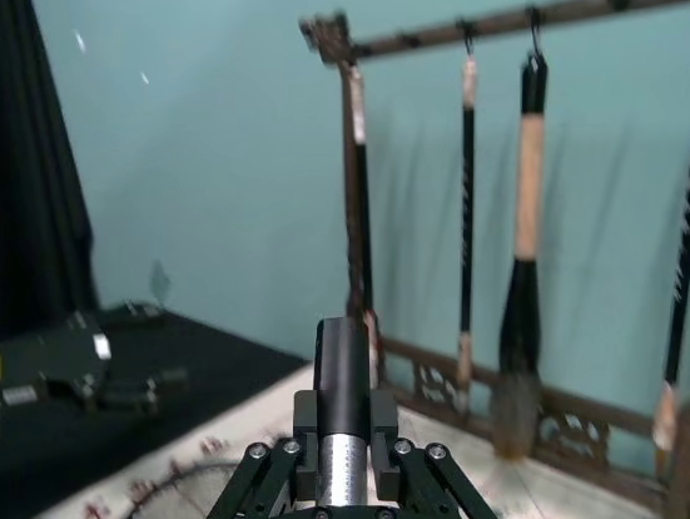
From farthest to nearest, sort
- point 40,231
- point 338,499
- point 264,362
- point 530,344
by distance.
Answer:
point 40,231
point 264,362
point 530,344
point 338,499

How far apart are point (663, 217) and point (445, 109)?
0.19 metres

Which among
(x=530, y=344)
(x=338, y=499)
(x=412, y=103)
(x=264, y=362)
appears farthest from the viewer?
(x=264, y=362)

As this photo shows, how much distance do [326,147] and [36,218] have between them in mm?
655

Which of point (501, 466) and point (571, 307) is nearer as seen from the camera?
point (501, 466)

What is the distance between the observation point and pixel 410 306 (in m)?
0.52

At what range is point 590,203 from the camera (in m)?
0.38

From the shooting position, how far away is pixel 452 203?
0.45 m

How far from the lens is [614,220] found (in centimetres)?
37.6

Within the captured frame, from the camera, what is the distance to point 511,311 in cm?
30.9

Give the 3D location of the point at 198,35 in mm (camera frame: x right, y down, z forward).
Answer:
(-179, -273, 586)

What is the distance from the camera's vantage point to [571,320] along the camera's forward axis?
0.42 m

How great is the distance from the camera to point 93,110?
78.3 centimetres

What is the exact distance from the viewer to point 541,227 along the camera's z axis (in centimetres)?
40.9

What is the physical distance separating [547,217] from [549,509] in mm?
213

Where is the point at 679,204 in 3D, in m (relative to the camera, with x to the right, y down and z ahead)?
(0.230, -0.038, 0.349)

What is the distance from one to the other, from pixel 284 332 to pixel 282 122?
27.3cm

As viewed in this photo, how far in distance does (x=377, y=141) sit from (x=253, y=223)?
0.728 ft

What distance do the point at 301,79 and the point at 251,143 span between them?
0.365 feet

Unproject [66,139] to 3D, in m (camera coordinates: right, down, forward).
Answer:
(-0.517, -0.222, 0.882)

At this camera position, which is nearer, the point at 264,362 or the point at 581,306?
the point at 581,306

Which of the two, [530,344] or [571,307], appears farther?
[571,307]

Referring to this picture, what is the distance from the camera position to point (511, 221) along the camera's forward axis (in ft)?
1.39
